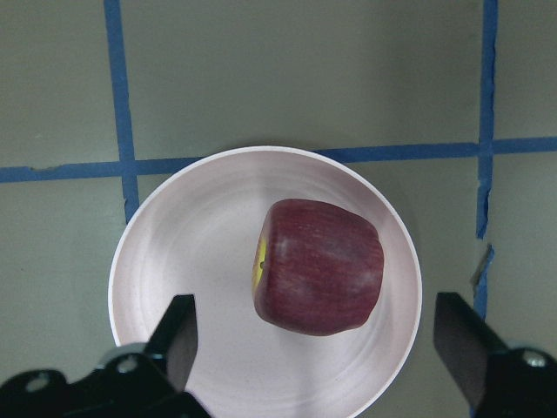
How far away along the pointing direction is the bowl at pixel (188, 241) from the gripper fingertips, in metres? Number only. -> 0.109
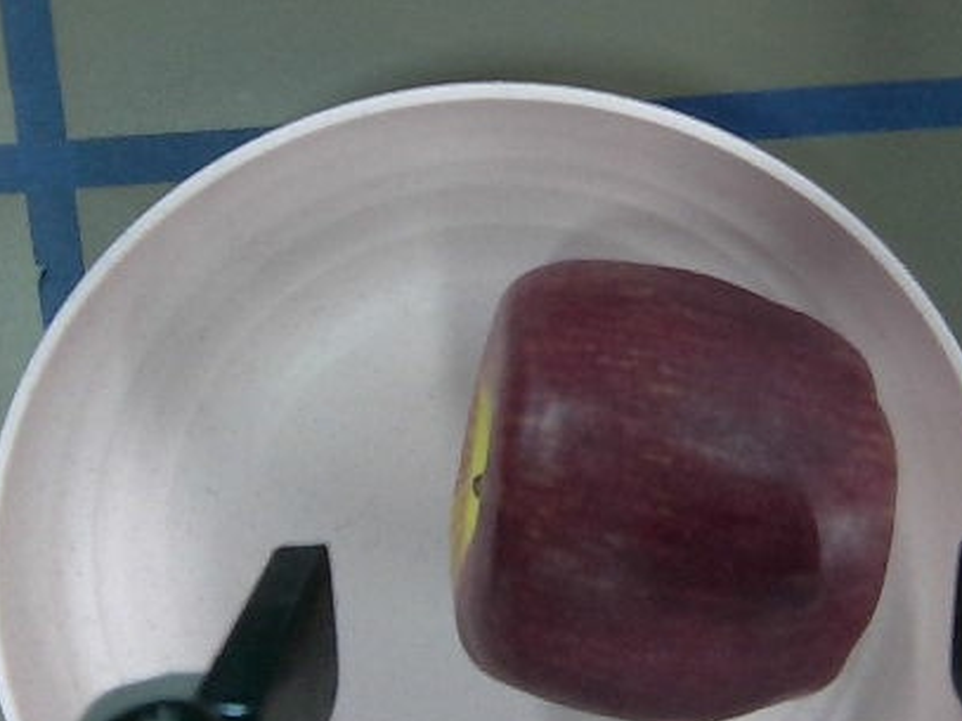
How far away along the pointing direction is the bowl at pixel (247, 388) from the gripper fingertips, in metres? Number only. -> 0.067
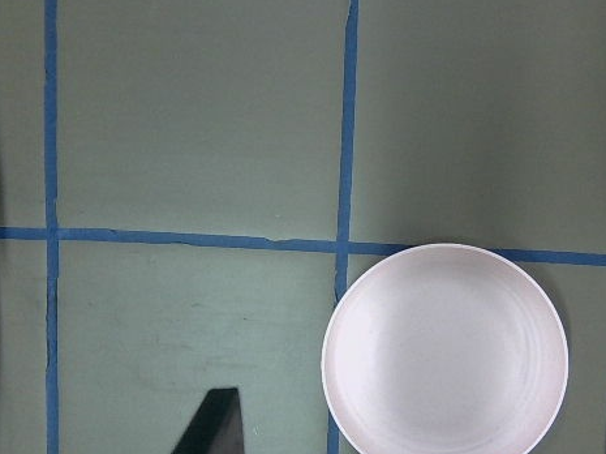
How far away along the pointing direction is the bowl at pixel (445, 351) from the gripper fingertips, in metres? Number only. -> 0.334
